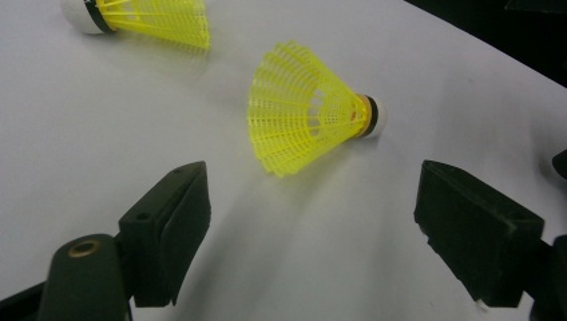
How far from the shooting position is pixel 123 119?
15.7 centimetres

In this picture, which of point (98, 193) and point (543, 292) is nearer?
point (543, 292)

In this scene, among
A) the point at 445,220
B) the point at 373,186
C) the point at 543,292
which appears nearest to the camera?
the point at 543,292

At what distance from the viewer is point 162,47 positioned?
7.57 inches

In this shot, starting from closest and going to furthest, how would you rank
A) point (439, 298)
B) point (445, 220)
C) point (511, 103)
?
point (445, 220) → point (439, 298) → point (511, 103)

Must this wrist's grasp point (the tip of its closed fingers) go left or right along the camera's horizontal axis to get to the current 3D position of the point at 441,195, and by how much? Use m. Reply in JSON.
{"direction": "right", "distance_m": 0.036}

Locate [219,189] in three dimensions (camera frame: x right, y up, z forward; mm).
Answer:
(-33, -15, 149)

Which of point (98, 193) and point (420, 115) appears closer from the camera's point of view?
point (98, 193)

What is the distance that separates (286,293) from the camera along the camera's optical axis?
129 millimetres

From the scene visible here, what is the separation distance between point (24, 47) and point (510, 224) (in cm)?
23.8

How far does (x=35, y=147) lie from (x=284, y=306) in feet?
0.46

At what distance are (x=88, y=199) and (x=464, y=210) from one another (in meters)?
0.15

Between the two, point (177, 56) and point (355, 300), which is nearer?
point (355, 300)

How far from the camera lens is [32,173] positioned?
13.1 centimetres

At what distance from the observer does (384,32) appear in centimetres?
26.7

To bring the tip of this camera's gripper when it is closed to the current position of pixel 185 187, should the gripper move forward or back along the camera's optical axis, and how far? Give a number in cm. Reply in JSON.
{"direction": "back", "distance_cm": 3.5}

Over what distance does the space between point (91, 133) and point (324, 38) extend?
184 millimetres

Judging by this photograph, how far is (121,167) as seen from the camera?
142 mm

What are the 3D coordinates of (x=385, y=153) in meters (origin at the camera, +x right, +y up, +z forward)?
(0.066, 0.005, 0.189)

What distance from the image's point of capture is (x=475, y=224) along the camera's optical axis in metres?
0.07

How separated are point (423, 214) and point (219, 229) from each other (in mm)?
89

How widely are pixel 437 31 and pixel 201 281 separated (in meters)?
0.31

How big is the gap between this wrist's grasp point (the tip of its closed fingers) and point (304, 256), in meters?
0.05

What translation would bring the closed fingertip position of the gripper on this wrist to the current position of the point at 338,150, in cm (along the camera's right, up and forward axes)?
(2.4, 1.4, 6.7)

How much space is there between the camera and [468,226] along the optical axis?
0.07 metres

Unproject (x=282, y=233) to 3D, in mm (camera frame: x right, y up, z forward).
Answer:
(-1, -36, 144)

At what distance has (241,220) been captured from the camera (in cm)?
14.3
